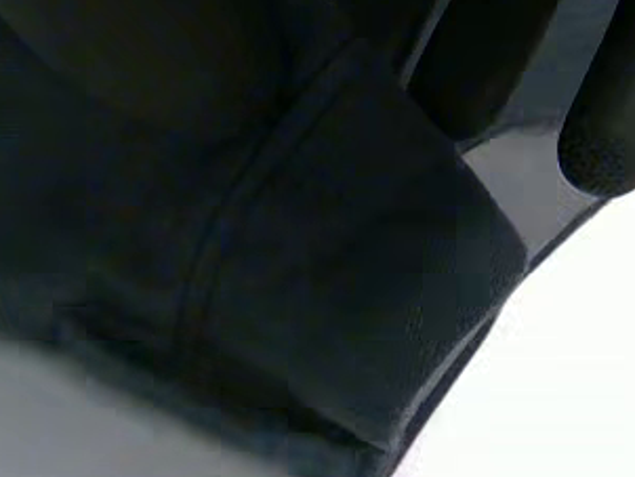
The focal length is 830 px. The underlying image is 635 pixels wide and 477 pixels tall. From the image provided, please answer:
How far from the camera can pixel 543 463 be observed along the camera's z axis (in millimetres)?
229

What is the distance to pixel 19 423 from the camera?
0.17 meters

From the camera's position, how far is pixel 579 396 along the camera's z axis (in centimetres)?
24.9

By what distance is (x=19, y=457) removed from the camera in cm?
17.1

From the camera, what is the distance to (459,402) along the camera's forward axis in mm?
227

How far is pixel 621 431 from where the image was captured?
0.25 meters

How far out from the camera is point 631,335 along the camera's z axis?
0.28 metres
